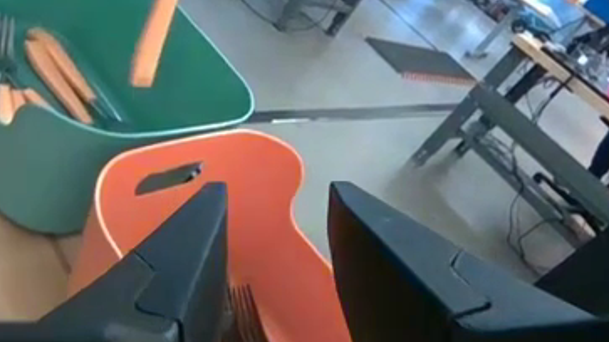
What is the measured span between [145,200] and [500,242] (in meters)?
2.758

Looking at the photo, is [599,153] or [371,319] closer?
[371,319]

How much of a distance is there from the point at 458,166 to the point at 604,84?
90.5 centimetres

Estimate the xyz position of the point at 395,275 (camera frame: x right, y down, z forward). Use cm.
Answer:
(1.2, 1.4, 7.9)

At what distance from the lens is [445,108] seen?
3.932 m

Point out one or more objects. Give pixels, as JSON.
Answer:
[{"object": "orange-handled fork", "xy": [158, 4]}]

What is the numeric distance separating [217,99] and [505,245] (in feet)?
8.807

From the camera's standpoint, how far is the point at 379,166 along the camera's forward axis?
8.884ft

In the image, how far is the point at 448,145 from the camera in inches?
130.98

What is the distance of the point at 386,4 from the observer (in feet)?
16.997

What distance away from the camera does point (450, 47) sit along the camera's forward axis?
5.281 meters

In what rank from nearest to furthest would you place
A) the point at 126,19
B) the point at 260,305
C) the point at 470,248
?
1. the point at 260,305
2. the point at 126,19
3. the point at 470,248

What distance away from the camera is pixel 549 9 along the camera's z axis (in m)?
5.267

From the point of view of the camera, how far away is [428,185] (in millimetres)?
2887

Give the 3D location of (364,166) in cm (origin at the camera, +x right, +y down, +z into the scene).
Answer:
(27.4, -2.4, 262.6)

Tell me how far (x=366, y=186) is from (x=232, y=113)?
2101 millimetres

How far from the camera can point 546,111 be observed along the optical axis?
10.928 feet

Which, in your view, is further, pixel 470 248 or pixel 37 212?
pixel 470 248
